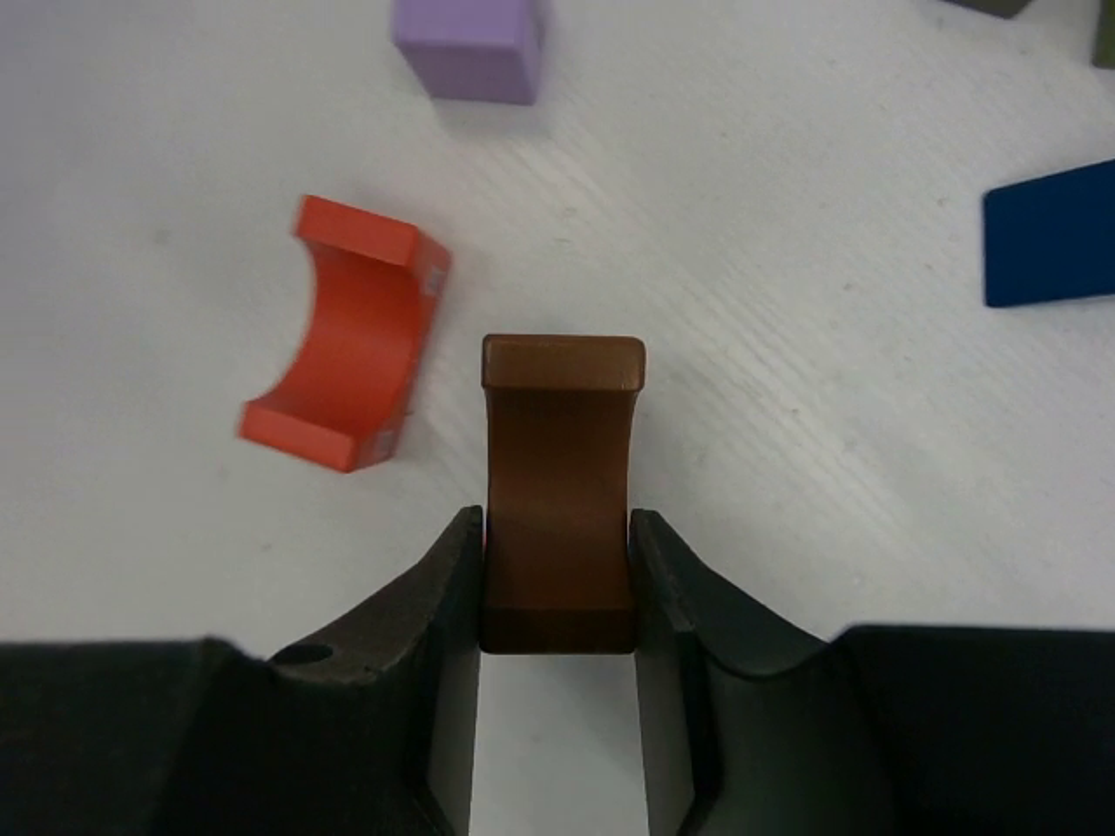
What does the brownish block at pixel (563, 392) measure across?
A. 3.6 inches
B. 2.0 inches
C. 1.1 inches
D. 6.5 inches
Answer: C
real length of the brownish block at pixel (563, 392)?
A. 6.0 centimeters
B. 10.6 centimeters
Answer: A
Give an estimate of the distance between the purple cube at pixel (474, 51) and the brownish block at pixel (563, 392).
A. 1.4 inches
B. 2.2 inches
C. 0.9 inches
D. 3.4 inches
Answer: D
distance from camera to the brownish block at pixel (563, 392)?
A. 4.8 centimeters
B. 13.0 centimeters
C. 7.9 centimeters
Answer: B
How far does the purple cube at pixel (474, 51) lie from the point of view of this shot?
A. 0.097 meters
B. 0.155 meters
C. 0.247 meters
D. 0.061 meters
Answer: B
